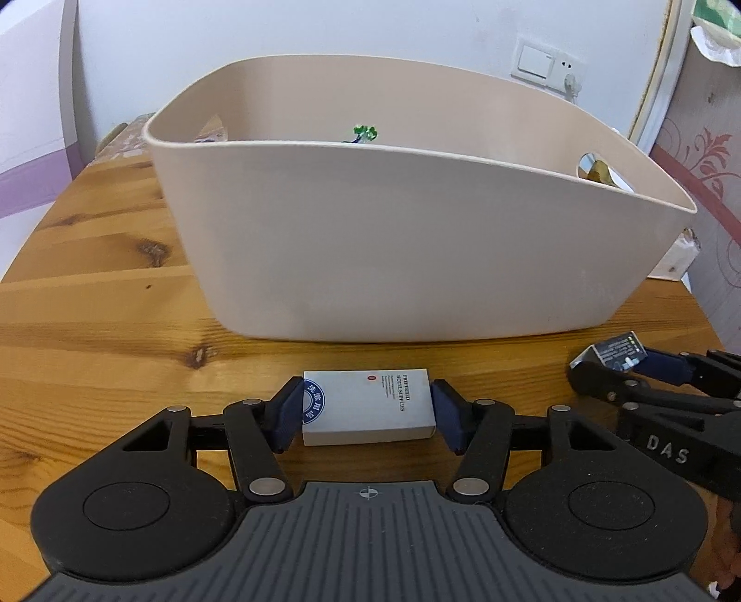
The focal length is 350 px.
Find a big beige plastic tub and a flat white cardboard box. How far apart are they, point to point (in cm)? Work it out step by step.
Big beige plastic tub: at (394, 241), depth ≈ 12.0 cm
Flat white cardboard box: at (369, 406), depth ≈ 13.9 cm
Difference across the image ≈ 6.5 cm
Depth difference = 13.9 - 12.0 = 1.9 cm
Distance = sqrt(difference across the image^2 + depth difference^2) = sqrt(6.5^2 + 1.9^2) = 6.8 cm
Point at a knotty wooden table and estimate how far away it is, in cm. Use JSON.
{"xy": [93, 287], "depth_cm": 19.5}
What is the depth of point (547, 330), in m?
0.193
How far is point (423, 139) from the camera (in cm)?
28.4
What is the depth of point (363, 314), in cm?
15.7
